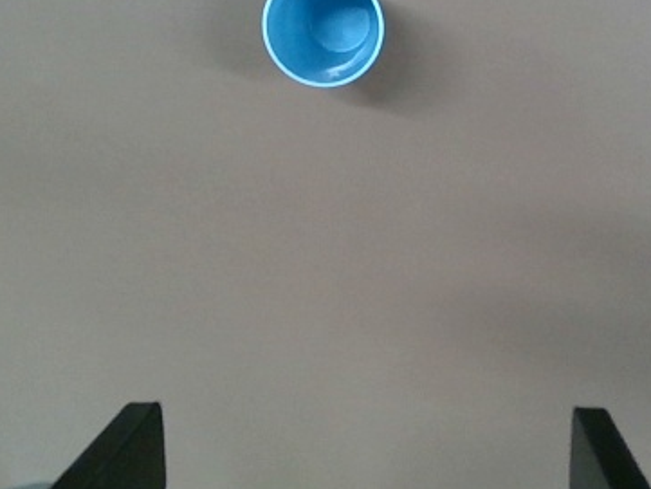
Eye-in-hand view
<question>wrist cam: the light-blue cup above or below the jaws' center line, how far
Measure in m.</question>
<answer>Up by 0.134m.</answer>
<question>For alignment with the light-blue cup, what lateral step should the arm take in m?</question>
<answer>Left by 0.064m.</answer>
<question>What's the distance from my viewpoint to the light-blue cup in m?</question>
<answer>0.552m.</answer>
